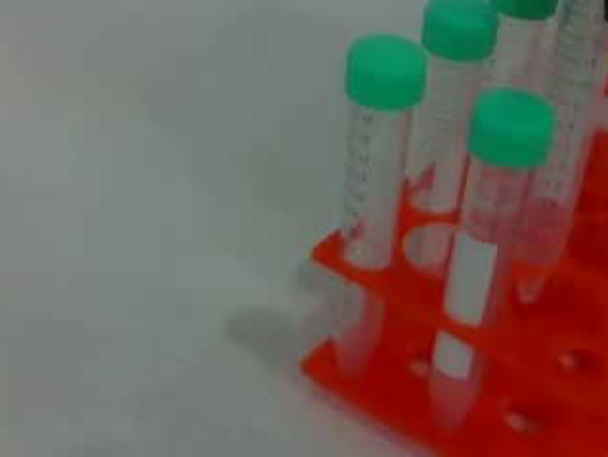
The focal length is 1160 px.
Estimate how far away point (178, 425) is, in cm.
34.7
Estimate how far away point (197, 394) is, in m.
0.357
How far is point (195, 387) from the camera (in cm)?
35.9
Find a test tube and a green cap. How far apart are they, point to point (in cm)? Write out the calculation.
Test tube: pixel (511, 121), depth: about 27.8 cm
Green cap: pixel (385, 77), depth: about 29.0 cm
Gap in the image plane: about 3.3 cm
Depth gap = 29.0 - 27.8 = 1.2 cm
Straight-line distance = sqrt(gap in the image plane^2 + depth gap^2) = sqrt(3.3^2 + 1.2^2) = 3.5 cm
